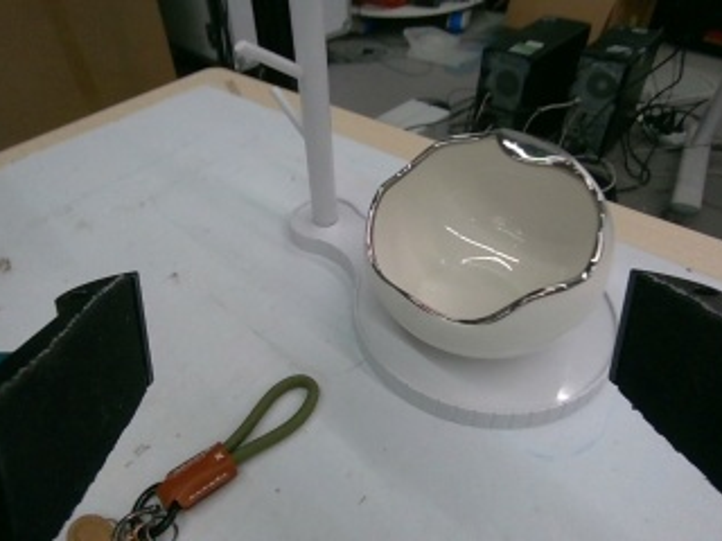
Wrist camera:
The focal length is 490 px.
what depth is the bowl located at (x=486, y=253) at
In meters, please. 0.332 m
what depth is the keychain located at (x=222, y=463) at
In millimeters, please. 251 mm
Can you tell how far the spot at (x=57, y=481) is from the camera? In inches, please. 2.4 in
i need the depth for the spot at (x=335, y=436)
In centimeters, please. 27.5 cm
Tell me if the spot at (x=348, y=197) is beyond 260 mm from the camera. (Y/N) Y
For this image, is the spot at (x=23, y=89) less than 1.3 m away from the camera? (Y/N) N
